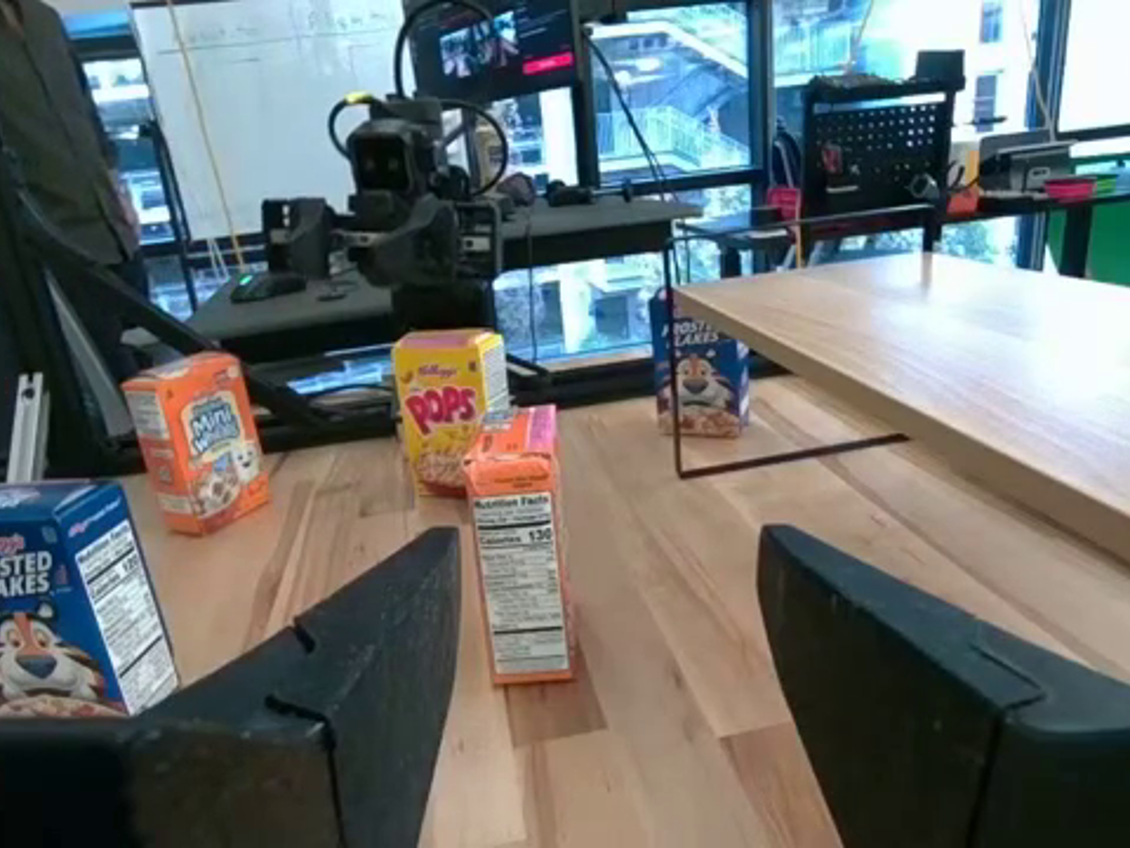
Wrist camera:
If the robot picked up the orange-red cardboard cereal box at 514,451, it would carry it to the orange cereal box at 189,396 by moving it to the left in the frame.
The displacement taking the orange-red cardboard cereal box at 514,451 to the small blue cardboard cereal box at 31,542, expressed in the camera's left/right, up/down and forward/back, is 213mm left, 40mm down and 12mm back.
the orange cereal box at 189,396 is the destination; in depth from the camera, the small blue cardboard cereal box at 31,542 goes farther
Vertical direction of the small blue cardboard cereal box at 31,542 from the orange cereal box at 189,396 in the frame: down
